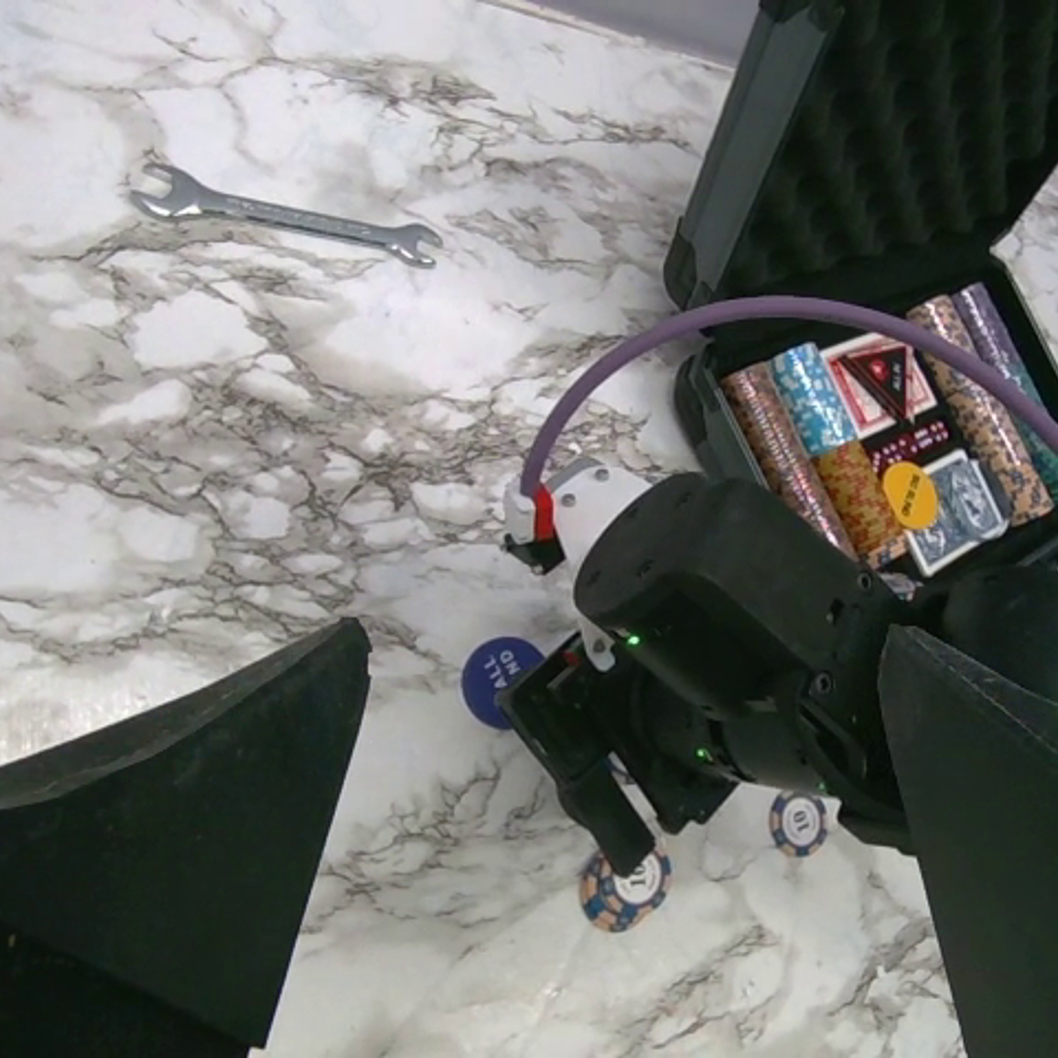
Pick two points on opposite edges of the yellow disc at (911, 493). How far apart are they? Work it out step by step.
Actual span ≈ 4.6 cm
Endpoints: (896, 463), (926, 524)
Span in pixels = √((926 - 896)² + (524 - 463)²) = 68 px
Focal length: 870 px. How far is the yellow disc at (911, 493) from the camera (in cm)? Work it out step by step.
Depth = focal length × actual span / span in pixels = 870 × 4.6 / 68 = 58.9 cm
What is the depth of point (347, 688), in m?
0.142
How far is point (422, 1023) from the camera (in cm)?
38.9
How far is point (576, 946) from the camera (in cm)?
43.0
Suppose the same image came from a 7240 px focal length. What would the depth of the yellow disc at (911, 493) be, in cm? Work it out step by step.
Depth = focal length × actual span / span in pixels = 7240 × 4.6 / 68 = 489.8 cm
